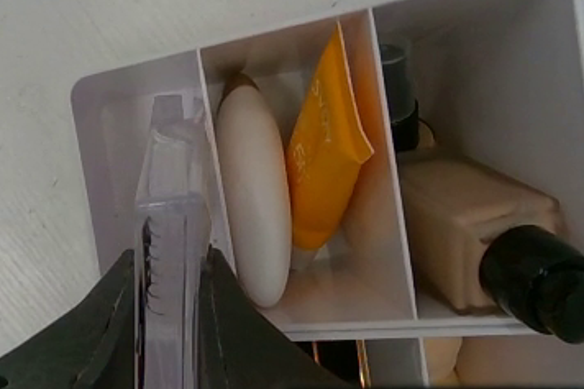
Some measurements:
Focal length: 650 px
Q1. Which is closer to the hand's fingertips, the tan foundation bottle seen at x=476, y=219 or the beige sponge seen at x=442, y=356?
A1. tan foundation bottle

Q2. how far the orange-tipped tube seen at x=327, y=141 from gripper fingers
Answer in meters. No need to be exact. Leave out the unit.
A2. 0.07

